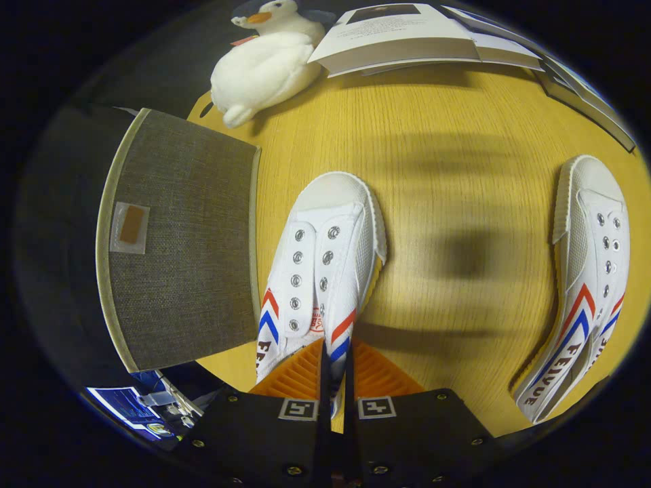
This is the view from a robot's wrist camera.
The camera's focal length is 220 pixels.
less depth (the surface at (358, 233) vs the surface at (345, 85)):
the surface at (358, 233)
the surface at (412, 279) distance to camera:
6.5 in
the surface at (193, 280) or the surface at (255, 211) farther away:
the surface at (255, 211)
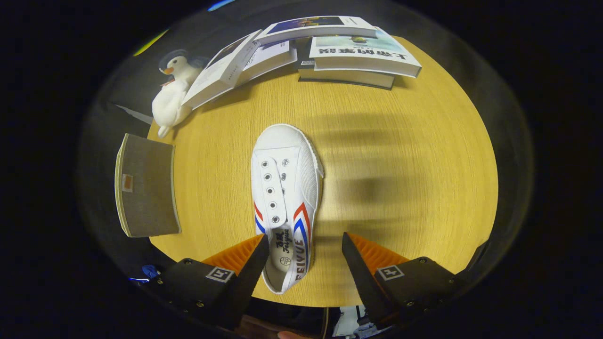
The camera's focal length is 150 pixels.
less depth (the surface at (203, 270) vs the surface at (404, 215)):
the surface at (203, 270)
the surface at (227, 187) distance to camera:
9.9 in
the surface at (250, 250) or the surface at (391, 216) farther away:
the surface at (391, 216)
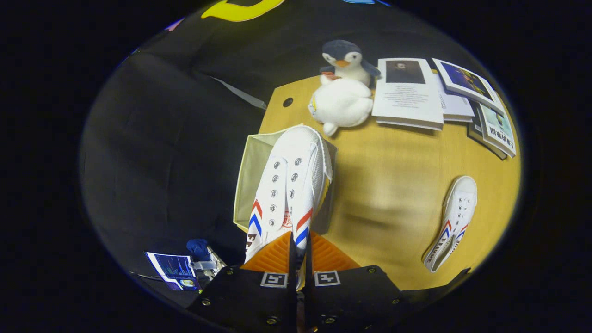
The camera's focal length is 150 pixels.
less depth (the surface at (203, 156) vs the surface at (366, 186)):
the surface at (366, 186)
the surface at (287, 77) distance to camera:
25.5 in
the surface at (375, 177) or the surface at (300, 251) farther away:
the surface at (375, 177)
